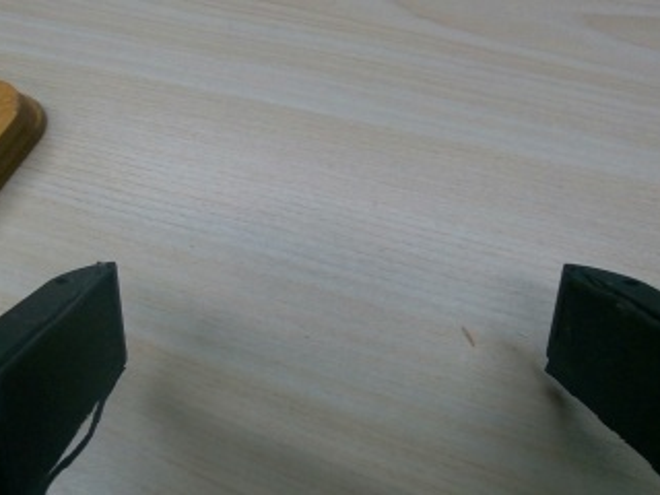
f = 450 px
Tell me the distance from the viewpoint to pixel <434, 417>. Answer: Roughly 10.0 cm.
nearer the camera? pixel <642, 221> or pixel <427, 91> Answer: Pretty sure it's pixel <642, 221>.
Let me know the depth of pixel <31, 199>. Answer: Depth: 12.5 cm.
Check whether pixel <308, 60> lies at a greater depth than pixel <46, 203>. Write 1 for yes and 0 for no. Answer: 1
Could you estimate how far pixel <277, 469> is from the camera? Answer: Close to 9.4 cm.
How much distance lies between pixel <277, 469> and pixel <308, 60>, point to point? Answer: Roughly 12.4 cm in a straight line.
